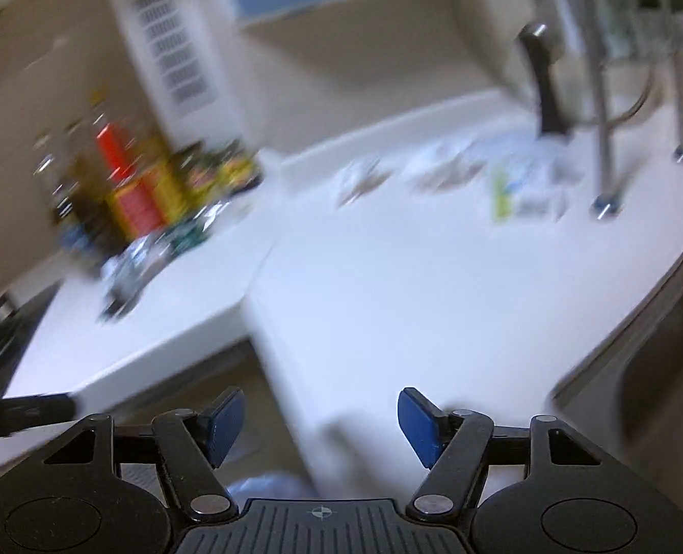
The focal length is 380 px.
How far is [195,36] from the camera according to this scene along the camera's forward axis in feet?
1.908

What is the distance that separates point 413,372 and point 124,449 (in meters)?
0.173

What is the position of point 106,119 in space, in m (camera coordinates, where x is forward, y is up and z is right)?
(0.493, 0.262, -0.372)

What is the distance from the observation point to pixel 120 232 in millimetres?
585

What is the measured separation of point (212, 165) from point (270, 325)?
452 mm

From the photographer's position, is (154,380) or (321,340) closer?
(321,340)

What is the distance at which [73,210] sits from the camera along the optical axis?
51.0 cm

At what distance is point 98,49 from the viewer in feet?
1.939

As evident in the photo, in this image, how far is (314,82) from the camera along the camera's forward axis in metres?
0.497

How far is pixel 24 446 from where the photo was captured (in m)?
0.289

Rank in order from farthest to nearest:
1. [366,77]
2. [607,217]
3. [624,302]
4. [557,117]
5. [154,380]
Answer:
[366,77], [557,117], [154,380], [607,217], [624,302]

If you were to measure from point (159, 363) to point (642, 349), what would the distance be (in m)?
0.393

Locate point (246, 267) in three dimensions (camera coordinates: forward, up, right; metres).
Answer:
(0.405, 0.011, -0.103)

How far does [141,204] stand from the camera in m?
0.551

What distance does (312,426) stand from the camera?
20.4cm

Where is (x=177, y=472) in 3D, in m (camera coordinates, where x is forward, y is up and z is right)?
(0.062, -0.038, -0.031)

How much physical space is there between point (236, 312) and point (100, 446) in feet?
0.932

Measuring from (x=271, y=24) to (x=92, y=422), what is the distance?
0.533 m

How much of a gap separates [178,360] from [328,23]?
19.22 inches

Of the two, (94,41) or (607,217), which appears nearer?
(607,217)

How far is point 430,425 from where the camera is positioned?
10.0 centimetres

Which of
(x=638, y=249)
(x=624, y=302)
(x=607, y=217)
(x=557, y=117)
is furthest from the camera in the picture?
(x=557, y=117)

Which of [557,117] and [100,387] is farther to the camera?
[557,117]
